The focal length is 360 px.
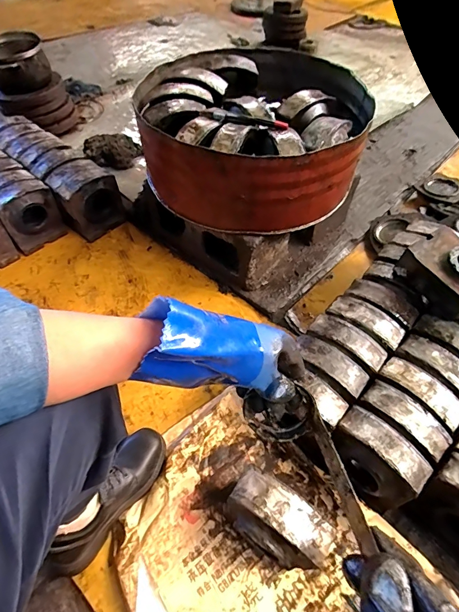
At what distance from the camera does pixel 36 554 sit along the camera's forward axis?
35.7cm

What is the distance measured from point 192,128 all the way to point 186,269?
0.394 m

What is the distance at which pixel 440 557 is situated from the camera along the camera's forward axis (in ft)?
2.150

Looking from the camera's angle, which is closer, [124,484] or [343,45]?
[124,484]

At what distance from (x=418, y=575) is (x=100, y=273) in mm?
972

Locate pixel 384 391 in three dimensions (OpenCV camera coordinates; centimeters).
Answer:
(28.6, 15.7, 67.0)

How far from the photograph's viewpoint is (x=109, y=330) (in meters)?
0.325

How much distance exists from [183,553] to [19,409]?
0.493 meters

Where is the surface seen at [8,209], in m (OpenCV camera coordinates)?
(-0.613, -0.268, 1.003)

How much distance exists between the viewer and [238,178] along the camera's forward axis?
2.374 feet

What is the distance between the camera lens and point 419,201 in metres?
1.226

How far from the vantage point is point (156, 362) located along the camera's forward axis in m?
0.327

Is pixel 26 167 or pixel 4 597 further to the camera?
pixel 26 167

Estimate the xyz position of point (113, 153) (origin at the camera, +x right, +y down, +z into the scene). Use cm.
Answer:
(-41.4, -54.6, 129.6)

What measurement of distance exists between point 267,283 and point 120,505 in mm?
620

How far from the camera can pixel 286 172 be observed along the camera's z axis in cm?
71.7

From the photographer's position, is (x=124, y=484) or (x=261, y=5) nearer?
(x=124, y=484)

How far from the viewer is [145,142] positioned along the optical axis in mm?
896

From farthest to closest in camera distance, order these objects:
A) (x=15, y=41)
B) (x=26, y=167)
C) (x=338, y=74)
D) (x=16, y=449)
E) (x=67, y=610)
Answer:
(x=15, y=41), (x=26, y=167), (x=338, y=74), (x=67, y=610), (x=16, y=449)

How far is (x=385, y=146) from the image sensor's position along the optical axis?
136.2 cm

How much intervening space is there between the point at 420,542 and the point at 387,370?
1.044ft

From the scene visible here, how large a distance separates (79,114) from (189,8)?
1269mm

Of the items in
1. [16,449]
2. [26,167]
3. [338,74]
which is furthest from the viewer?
[26,167]
